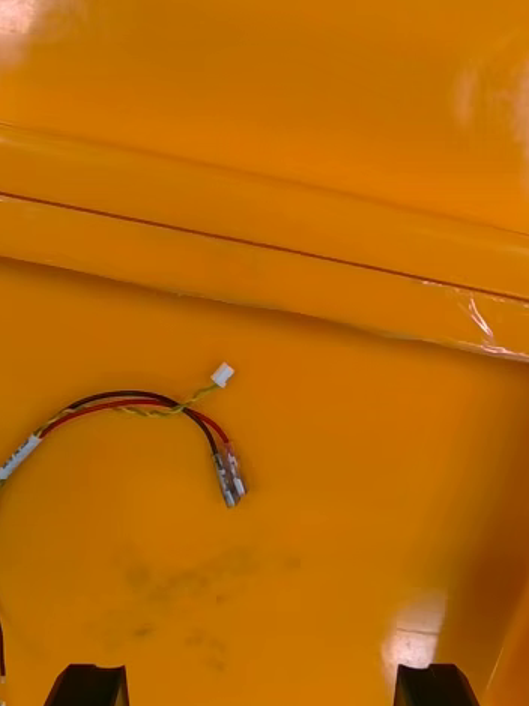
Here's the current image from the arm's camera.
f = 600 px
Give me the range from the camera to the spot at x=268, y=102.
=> Roughly 208 millimetres from the viewpoint.
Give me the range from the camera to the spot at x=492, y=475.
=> Roughly 242 millimetres from the viewpoint.
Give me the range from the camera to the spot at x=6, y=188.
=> Roughly 151 millimetres from the viewpoint.
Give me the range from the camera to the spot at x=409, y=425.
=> Roughly 236 millimetres from the viewpoint.
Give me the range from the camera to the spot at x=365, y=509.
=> Roughly 244 millimetres from the viewpoint.
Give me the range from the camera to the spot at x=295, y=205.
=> Roughly 154 millimetres from the viewpoint.
